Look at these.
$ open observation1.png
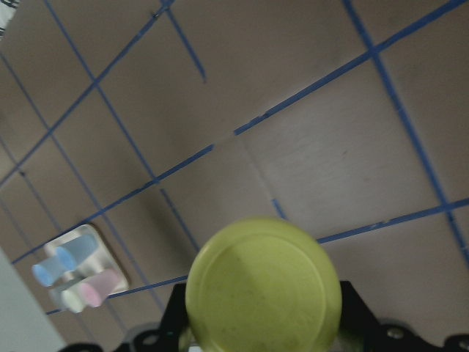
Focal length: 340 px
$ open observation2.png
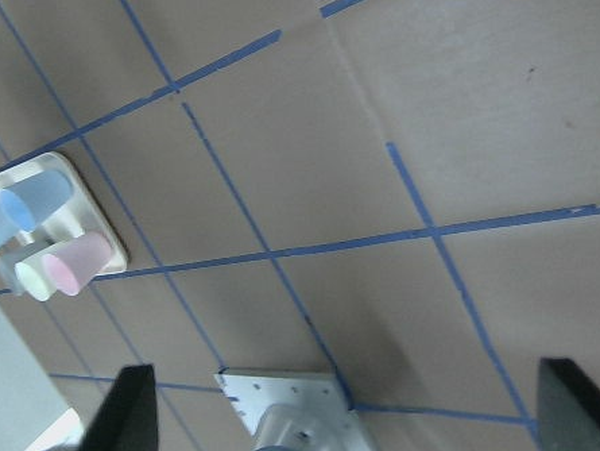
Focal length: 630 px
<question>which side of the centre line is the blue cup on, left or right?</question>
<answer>left</answer>
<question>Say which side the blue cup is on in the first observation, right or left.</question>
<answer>left</answer>
